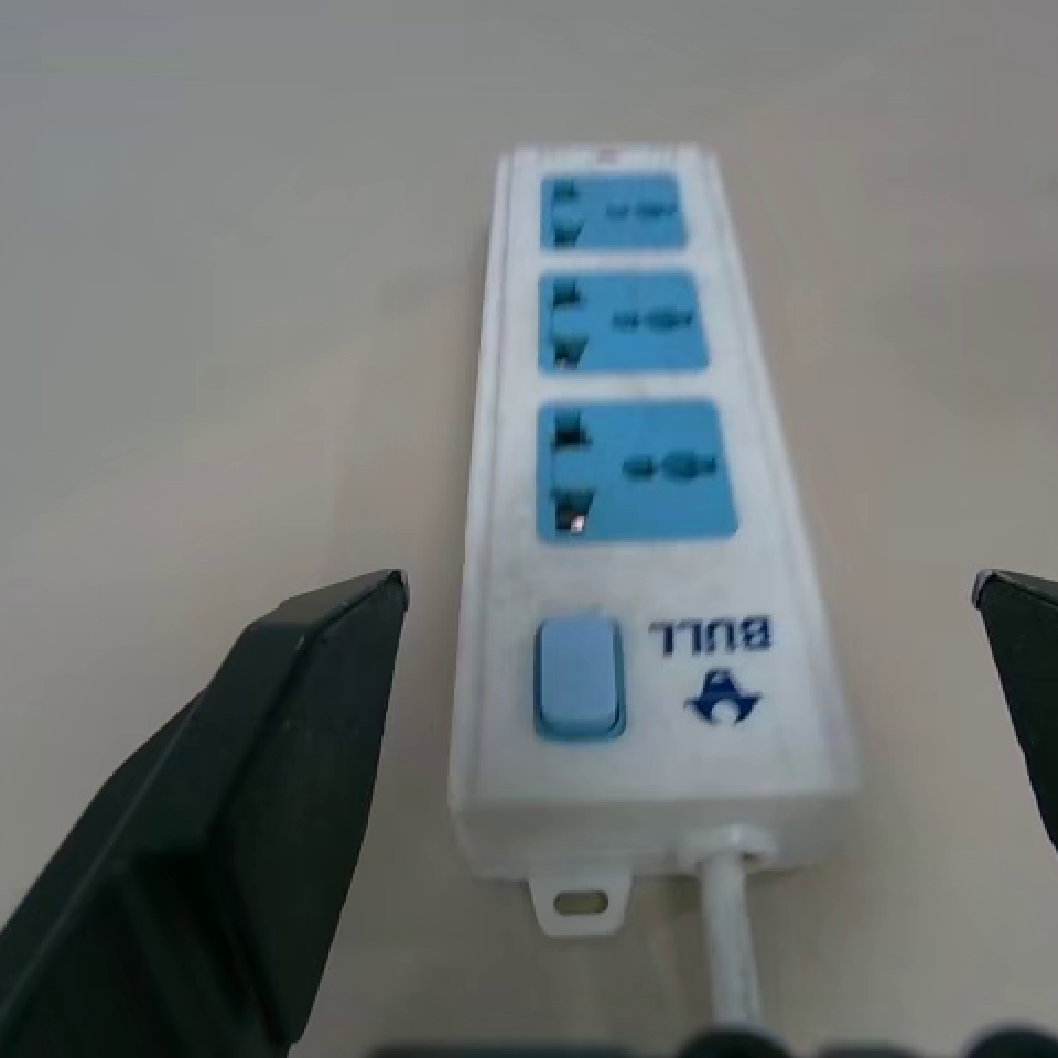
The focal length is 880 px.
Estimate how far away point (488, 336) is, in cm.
16.9
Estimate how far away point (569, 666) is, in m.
0.118
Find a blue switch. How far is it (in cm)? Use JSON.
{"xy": [578, 673], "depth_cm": 11.7}
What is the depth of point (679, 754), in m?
0.114
